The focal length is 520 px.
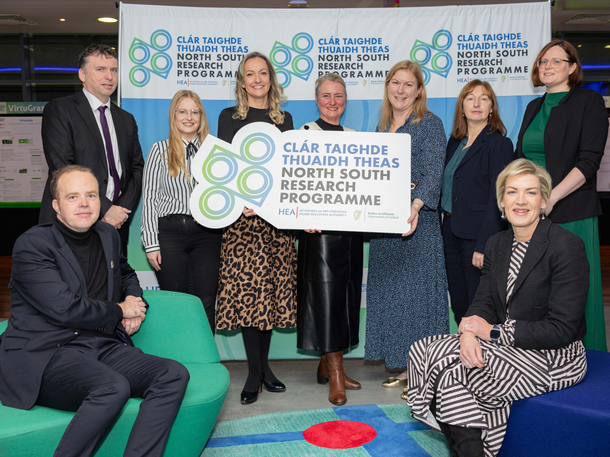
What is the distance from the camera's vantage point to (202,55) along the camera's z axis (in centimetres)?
387

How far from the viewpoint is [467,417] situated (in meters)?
1.97

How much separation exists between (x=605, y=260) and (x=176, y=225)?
8.10 meters

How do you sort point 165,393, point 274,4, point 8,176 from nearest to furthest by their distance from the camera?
1. point 165,393
2. point 274,4
3. point 8,176

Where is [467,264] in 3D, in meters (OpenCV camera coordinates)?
(0.99, 0.22, 3.12)

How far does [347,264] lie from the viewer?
3.21m

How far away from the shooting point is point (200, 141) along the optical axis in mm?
3294

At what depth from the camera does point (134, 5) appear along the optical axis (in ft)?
12.6

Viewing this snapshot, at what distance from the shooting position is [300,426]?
277cm

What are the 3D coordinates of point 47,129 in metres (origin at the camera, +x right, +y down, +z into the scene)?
(-1.56, -0.60, 3.15)

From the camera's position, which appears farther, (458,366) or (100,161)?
(100,161)

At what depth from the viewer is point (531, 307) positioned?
2159 mm

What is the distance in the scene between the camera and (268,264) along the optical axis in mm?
3139

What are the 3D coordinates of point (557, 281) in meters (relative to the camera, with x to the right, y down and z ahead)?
(1.04, 0.22, 2.10)

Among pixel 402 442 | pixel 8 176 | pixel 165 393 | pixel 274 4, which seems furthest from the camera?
pixel 8 176

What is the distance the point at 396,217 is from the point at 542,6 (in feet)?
7.07

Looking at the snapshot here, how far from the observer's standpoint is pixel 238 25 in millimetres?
3879

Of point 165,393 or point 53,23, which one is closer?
point 165,393

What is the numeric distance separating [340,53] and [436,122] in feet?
3.63

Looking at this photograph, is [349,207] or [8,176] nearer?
[349,207]

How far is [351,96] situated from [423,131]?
927mm

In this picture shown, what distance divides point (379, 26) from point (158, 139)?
6.15ft

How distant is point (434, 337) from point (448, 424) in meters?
0.42
